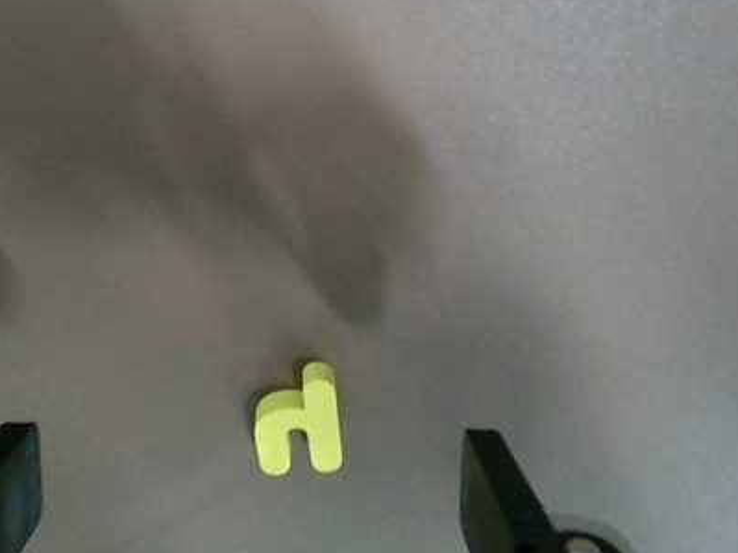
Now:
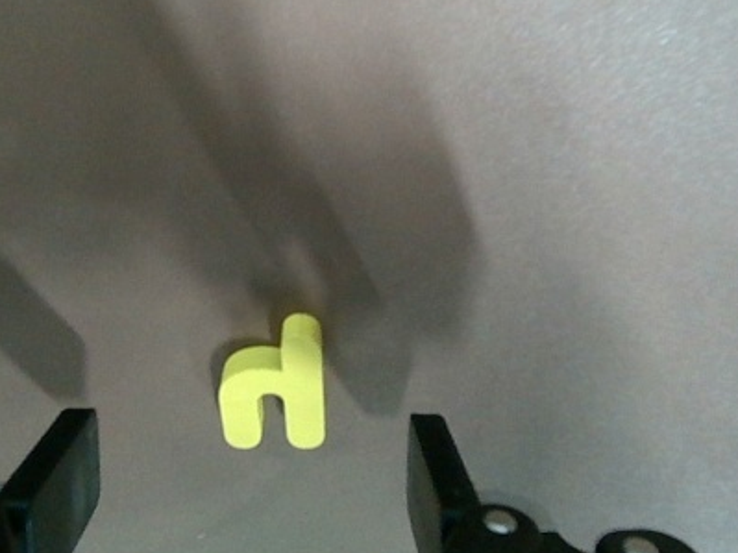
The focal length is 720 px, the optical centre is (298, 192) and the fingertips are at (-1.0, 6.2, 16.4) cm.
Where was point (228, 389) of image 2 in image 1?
[261, 426]
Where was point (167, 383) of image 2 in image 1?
[204, 419]
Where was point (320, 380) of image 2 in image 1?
[336, 414]
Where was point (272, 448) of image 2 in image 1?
[300, 473]
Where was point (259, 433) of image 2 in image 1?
[288, 461]
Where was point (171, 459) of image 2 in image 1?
[215, 486]
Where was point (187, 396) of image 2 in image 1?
[225, 431]
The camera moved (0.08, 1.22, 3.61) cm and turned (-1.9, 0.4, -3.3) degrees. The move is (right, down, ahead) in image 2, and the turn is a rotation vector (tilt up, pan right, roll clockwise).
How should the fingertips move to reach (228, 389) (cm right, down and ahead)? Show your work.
Match in image 1: (261, 426)
Lens distortion: small
Corrected for the turn = (261, 426) rotated by (1.9, -0.4, 3.3) degrees = (244, 397)
Shift in x = 244 - 228 = 16 px
Pixels from centre = 244 - 298 = -54 px
Depth = (focal length * move right - pixels from centre * move ahead) / shift = (720 * 0.08 - (-54) * 3.61) / 16 = (57.6 - (-194.94)) / 16 = 252.54 / 16 = 15.8 cm
Right of the camera = (x - centre x) * depth / focal length = (228 - 298) * 15.8 / 720 = -1.5 cm
Down from the camera = (y - centre y) * depth / focal length = (389 - 192) * 15.8 / 720 = 4.3 cm
From the fingertips = (right, down, depth) - fingertips = (-1.5, 4.3, 15.8) - (-1.0, 6.2, 16.4) = (-0.5, -1.9, -0.6) cm
Between the fingers? no
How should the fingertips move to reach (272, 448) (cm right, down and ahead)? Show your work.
Match in image 1: (300, 473)
Lens distortion: small
Corrected for the turn = (300, 473) rotated by (1.9, -0.4, 3.3) degrees = (280, 445)
Shift in x = 280 - 272 = 8 px, too small to triangulate
Depth by eye: about 17.4 cm
Right of the camera = (x - centre x) * depth / focal length = (272 - 298) * 17.4 / 720 = -0.6 cm
Down from the camera = (y - centre y) * depth / focal length = (448 - 192) * 17.4 / 720 = 6.2 cm
From the fingertips = (right, down, depth) - fingertips = (-0.6, 6.2, 17.4) - (-1.0, 6.2, 16.4) = (0.4, 0.0, 1.0) cm
Between the fingers? maybe
